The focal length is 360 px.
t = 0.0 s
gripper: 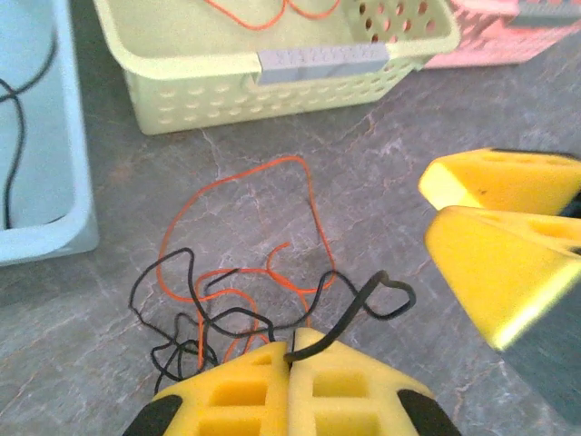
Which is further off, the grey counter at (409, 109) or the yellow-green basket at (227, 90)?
The grey counter.
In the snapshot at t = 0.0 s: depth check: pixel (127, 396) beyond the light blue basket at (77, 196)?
Yes.
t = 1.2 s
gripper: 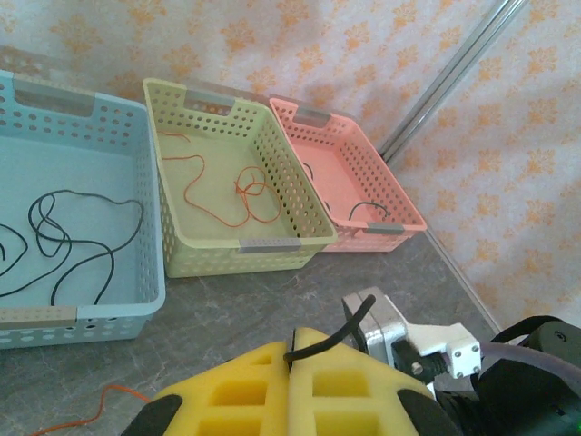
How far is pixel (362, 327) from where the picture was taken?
18.7 centimetres.
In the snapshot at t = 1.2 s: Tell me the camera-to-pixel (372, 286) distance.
55.7 centimetres.
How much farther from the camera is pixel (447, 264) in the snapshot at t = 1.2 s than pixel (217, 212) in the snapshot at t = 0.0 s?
46.5 centimetres.
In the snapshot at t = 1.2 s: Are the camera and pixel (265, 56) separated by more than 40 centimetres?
Yes.
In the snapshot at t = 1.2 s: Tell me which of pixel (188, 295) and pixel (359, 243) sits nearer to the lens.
Pixel (188, 295).
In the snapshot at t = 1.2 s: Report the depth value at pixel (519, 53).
68.3 centimetres.
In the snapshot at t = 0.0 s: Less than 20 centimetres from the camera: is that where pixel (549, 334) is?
Yes.
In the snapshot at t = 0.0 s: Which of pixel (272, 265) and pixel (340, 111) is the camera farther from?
Pixel (340, 111).
